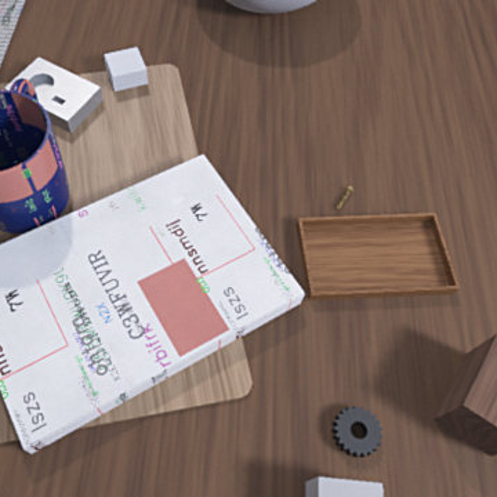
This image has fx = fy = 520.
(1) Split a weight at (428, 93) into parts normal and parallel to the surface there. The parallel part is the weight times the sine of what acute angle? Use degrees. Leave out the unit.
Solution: 0
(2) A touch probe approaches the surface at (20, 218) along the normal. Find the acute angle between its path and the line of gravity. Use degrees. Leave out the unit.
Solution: 87
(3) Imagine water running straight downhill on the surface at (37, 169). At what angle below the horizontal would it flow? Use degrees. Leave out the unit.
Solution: 90
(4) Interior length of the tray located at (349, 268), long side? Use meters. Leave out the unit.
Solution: 0.099
